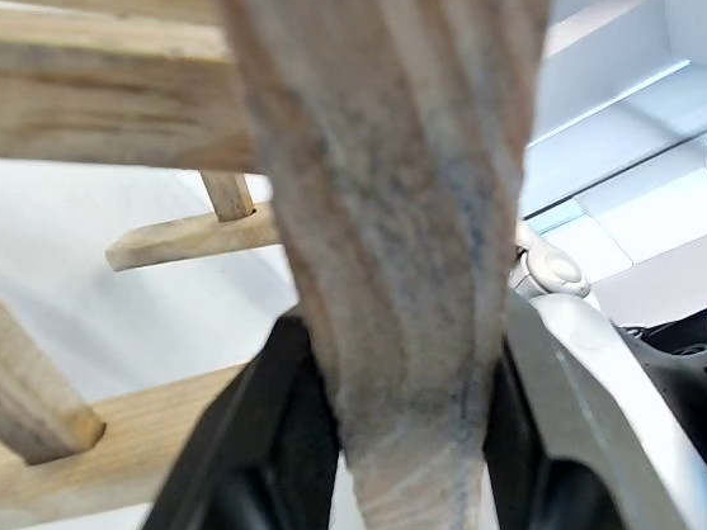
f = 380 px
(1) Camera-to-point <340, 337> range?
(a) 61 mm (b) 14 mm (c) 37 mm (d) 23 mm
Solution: a
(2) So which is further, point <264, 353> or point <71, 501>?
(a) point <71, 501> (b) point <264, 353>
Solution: a
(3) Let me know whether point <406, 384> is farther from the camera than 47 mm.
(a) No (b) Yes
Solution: b
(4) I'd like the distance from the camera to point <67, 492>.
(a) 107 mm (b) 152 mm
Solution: a
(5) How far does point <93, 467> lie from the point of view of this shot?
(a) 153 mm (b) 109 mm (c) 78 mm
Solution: b
